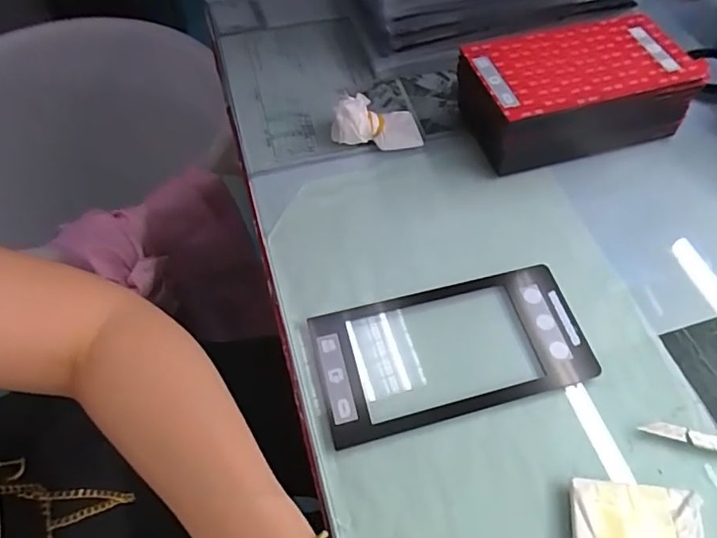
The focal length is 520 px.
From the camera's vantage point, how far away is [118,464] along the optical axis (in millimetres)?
456

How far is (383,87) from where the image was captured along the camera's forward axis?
547 mm

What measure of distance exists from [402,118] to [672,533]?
0.399m

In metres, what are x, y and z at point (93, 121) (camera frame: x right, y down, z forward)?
(-0.510, -0.286, 1.063)

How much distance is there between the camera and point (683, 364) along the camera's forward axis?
375 millimetres

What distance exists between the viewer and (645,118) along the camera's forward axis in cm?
46.4

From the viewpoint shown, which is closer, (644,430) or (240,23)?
(644,430)

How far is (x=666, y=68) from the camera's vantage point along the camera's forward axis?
452mm

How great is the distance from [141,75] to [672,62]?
2.941ft

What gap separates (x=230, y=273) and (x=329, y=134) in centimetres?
34.0

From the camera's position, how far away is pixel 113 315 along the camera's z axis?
1.036 feet

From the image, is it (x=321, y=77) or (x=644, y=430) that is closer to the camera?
(x=644, y=430)

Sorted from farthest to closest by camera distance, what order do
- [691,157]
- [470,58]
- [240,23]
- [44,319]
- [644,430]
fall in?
1. [240,23]
2. [691,157]
3. [470,58]
4. [644,430]
5. [44,319]

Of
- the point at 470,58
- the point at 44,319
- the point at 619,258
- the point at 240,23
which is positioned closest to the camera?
the point at 44,319

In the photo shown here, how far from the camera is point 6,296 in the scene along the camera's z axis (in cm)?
29.6

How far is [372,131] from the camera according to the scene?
19.27 inches

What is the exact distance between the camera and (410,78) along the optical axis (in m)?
0.554

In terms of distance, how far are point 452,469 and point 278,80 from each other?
1.386 ft

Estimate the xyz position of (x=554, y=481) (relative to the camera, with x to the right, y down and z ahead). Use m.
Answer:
(0.129, 0.139, 0.333)

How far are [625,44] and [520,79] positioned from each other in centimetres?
12.5

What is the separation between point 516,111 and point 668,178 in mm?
218

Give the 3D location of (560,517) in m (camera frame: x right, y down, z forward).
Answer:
(0.128, 0.157, 0.320)

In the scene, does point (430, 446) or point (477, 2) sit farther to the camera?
point (477, 2)
